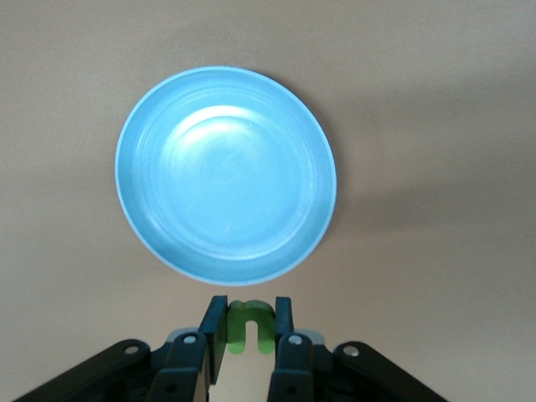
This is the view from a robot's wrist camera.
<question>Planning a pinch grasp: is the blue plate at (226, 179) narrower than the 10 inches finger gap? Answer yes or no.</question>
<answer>Yes</answer>
